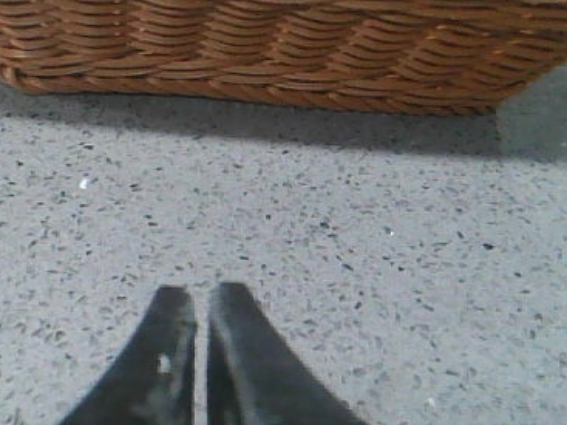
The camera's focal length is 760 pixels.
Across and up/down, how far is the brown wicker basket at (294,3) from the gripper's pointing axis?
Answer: 28 millimeters right / 38 millimeters up
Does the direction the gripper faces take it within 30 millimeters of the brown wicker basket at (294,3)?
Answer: No
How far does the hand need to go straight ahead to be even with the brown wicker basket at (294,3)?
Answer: 115 millimeters
